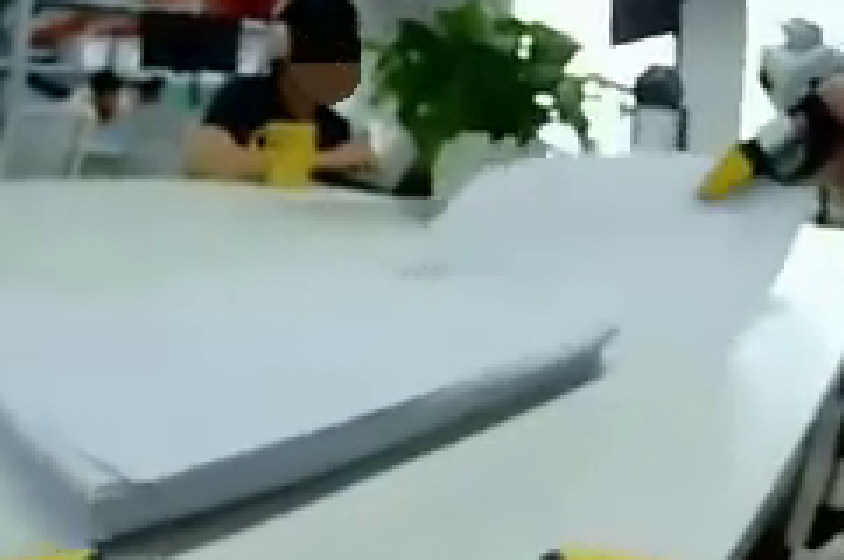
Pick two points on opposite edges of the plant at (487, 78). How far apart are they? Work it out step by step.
True size ≈ 26.6 cm
Opposite edges: (376, 94), (567, 68)
Apparent size = √((567 - 376)² + (94 - 68)²) = 193 px
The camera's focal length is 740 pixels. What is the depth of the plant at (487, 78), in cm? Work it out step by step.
Depth = focal length · true size / apparent size = 740 · 26.6 / 193 = 102.0 cm
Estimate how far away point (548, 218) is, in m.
0.595
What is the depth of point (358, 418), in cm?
23.1
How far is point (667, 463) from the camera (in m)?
0.247
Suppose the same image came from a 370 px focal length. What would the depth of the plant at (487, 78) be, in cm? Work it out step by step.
Depth = focal length · true size / apparent size = 370 · 26.6 / 193 = 51.0 cm
